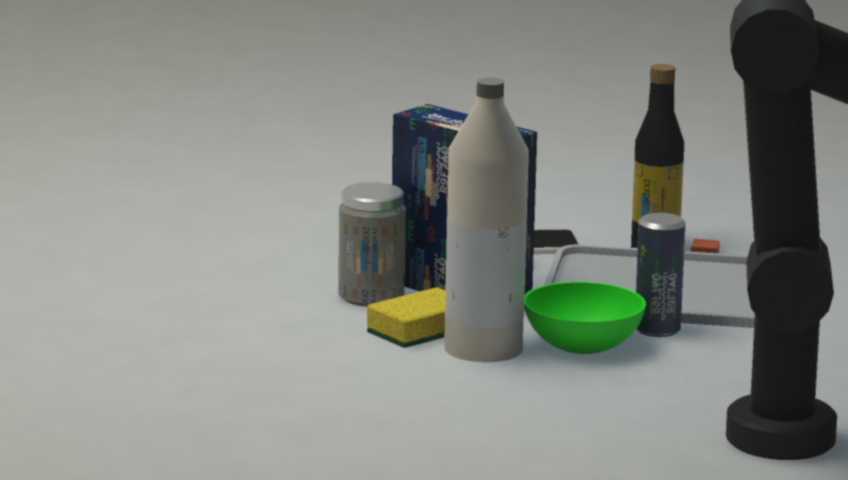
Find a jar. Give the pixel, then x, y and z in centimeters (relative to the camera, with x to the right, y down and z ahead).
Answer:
[371, 243], at (-6.0, 0.4, 397.9)

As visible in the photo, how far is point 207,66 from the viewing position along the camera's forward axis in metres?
4.992

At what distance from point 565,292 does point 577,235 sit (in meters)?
0.340

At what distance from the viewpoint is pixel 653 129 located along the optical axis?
416.1 cm

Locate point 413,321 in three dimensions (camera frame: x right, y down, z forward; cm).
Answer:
(-1.2, 9.1, 387.5)

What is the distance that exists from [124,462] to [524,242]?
1.822 feet

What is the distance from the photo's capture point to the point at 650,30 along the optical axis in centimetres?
523.5

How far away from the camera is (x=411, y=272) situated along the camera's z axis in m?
4.065

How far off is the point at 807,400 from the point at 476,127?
1.589ft

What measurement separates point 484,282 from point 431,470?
1.117 feet

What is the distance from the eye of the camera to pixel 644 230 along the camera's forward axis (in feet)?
12.781

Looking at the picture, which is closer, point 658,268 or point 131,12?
point 658,268

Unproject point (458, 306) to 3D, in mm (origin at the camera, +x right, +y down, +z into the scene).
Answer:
(38, 74, 3832)

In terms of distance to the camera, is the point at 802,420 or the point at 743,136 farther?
the point at 743,136

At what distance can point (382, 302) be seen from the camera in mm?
3925

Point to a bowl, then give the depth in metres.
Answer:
(583,315), 3.943 metres

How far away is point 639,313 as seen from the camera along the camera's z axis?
3.854 meters

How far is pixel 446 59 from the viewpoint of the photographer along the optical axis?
16.580 ft

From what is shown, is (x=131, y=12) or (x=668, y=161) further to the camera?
(x=131, y=12)
